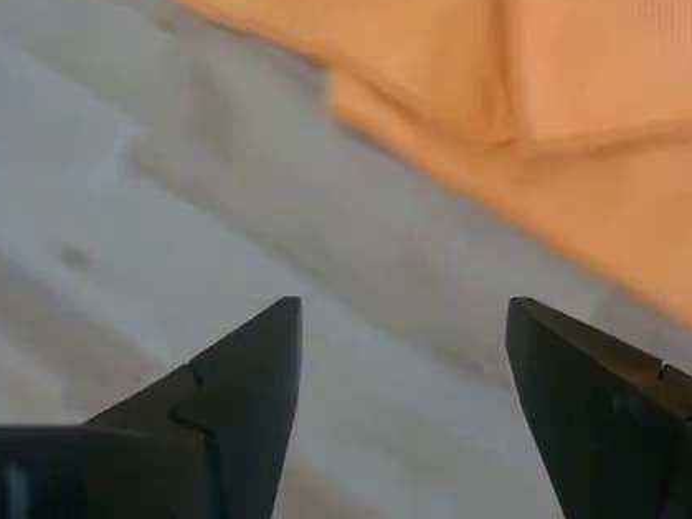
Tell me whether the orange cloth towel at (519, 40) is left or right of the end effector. Right
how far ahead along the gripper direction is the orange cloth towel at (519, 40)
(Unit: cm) 10.9 centimeters
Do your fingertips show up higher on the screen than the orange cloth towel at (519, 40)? No
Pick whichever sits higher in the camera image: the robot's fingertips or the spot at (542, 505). The robot's fingertips
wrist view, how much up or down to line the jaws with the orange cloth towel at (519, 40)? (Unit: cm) Up: 5.0 centimeters
